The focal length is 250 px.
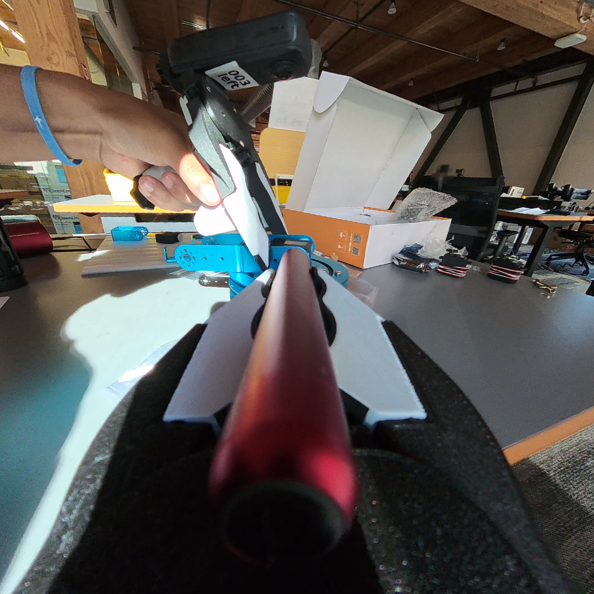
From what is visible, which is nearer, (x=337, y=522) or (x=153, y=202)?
(x=337, y=522)

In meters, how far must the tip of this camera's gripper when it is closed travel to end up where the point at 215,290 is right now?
0.25

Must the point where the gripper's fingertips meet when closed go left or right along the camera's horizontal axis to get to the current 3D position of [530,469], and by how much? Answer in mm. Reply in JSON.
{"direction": "right", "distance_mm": 842}

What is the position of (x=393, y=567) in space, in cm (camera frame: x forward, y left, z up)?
(3.8, -1.5, -4.2)

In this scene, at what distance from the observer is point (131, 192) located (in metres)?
0.25

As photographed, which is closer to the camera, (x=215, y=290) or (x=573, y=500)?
(x=215, y=290)

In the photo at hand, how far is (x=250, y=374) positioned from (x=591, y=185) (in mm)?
7007

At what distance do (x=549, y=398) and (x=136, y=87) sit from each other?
6.89m

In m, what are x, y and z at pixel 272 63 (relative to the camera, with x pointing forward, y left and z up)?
(0.193, 0.019, 0.180)

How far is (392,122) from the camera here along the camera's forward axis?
644 millimetres

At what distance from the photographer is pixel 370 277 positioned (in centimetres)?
46.3

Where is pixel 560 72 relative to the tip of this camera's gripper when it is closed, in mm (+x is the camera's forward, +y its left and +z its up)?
(4387, -4799, 4068)

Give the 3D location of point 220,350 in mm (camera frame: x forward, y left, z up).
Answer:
(82, 25, -17)

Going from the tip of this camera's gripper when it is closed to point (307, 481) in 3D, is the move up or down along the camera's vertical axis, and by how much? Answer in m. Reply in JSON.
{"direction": "down", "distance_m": 0.045}

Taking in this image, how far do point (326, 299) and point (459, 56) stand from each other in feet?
20.41

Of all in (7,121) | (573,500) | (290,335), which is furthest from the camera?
(573,500)

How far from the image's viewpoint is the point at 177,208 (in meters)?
0.25

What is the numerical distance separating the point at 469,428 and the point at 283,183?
1601mm

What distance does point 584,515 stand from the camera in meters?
0.78

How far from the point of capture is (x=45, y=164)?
10.161 feet

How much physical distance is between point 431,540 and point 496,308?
16.73 inches

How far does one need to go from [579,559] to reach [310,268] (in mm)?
1189

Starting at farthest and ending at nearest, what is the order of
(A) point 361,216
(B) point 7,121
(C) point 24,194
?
(C) point 24,194, (A) point 361,216, (B) point 7,121

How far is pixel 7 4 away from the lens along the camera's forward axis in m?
2.97

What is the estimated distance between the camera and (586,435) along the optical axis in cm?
103.6

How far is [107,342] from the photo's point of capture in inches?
9.80

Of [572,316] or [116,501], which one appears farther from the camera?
[572,316]
